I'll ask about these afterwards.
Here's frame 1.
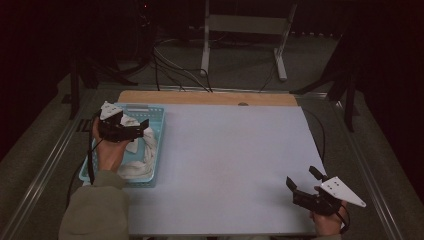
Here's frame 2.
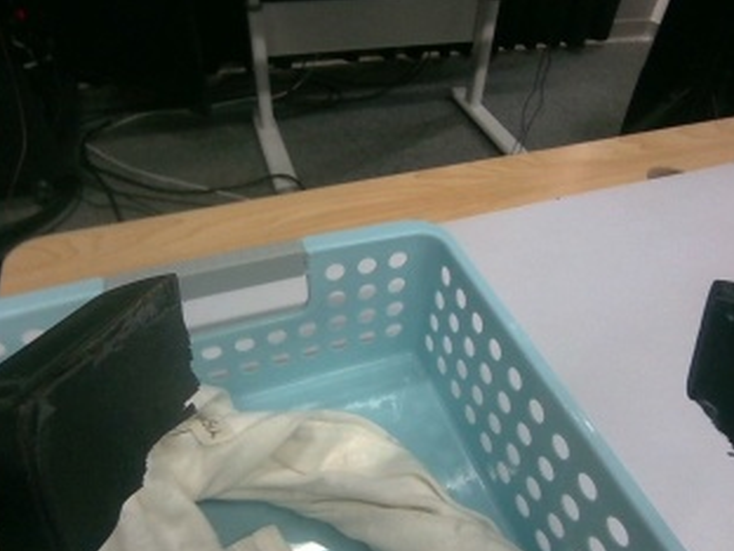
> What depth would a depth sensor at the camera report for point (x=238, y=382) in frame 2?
0.256 metres.
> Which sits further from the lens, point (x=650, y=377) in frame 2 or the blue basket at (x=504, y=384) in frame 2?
Point (x=650, y=377) in frame 2.
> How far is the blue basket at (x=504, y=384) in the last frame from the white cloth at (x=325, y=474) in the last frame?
0.081 metres.
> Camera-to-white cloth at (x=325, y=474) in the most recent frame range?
0.207 metres.
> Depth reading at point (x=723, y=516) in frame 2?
0.224 metres.
